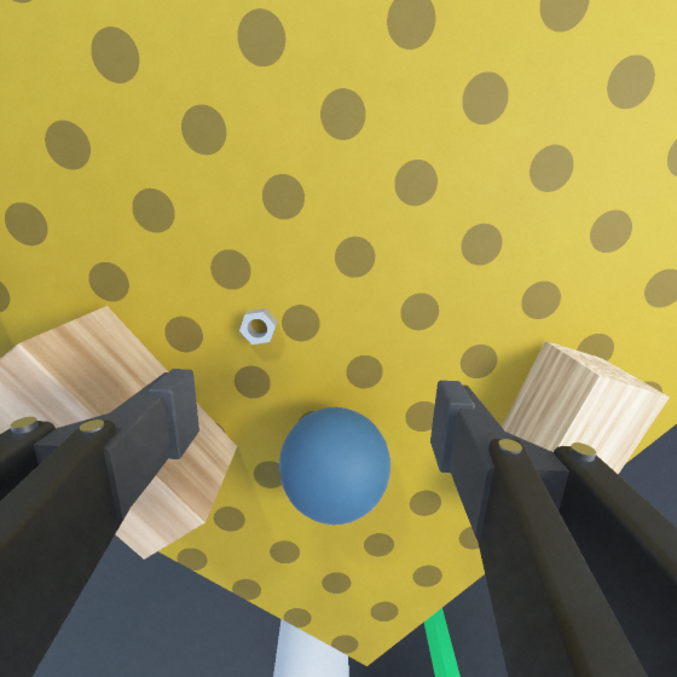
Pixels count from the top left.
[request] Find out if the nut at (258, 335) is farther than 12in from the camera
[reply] Nope
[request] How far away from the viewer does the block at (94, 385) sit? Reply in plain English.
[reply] It's roughly 6.3in from the lens.
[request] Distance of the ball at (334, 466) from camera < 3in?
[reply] Nope
